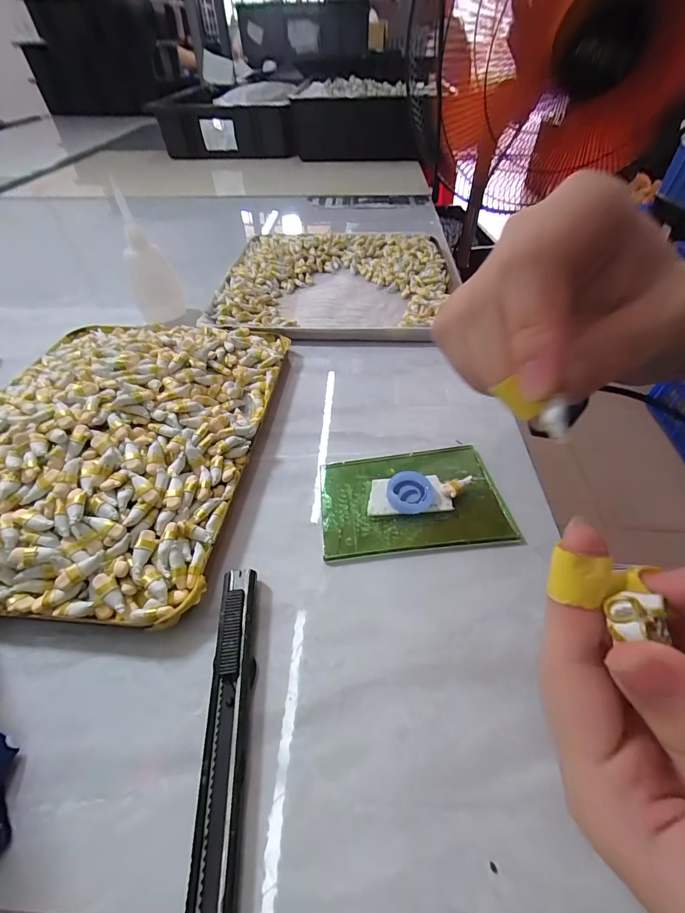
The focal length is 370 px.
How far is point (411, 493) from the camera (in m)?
0.210
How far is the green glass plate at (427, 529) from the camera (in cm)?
21.9
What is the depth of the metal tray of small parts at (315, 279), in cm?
41.0
